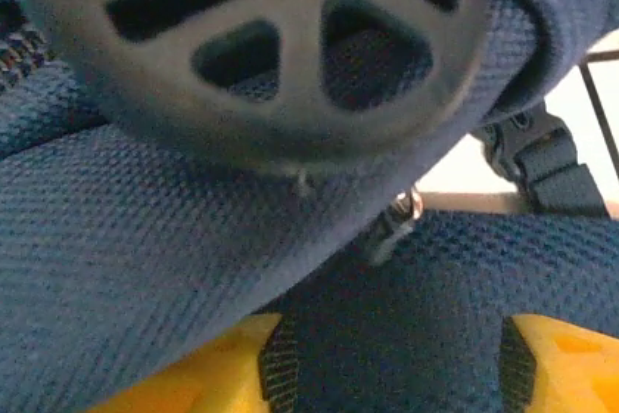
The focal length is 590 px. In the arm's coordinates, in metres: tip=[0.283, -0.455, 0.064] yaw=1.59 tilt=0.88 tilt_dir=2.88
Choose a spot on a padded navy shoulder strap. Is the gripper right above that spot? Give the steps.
Padded navy shoulder strap: at (407, 319)
Spot straight below the gripper: (350, 345)
Gap right in the image: about 0.012 m
Gap up in the image: about 0.005 m
Image right, in the arm's axes = (cos(yaw), sin(yaw)) = (cos(1.59), sin(1.59)) = (-0.019, 1.000)
Image up, in the arm's axes = (-sin(yaw), cos(yaw)) = (-1.000, -0.019)
Move = gap right * image right + gap up * image up = 0.012 * (-0.019, 1.000) + 0.005 * (-1.000, -0.019) = (-0.005, 0.012) m
Goal = tip + move = (0.283, -0.455) + (-0.005, 0.012) = (0.278, -0.443) m
Length of the move = sqrt((-0.005)^2 + 0.012^2) = 0.013 m
Lined up (within 0.02 m)? 0.013 < 0.02, so yes
